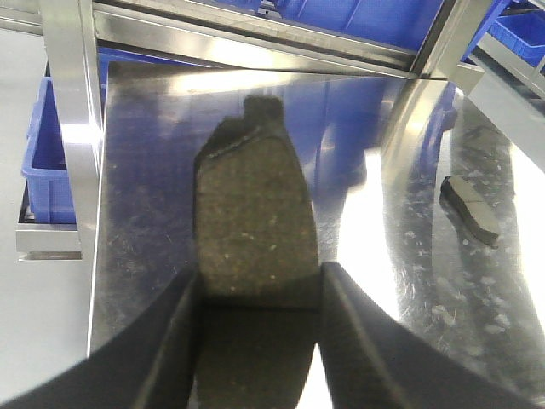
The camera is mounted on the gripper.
How long would a straight line from the surface at x=261, y=263 to the surface at x=80, y=390 be, in centimetres? Leave out the unit.
5.6

The surface at x=58, y=54 vs the surface at x=261, y=263, which is nearer the lens?
surface at x=261, y=263

Give me the depth of the surface at x=244, y=368. In centimetres, please. Leave out the unit.
11.6

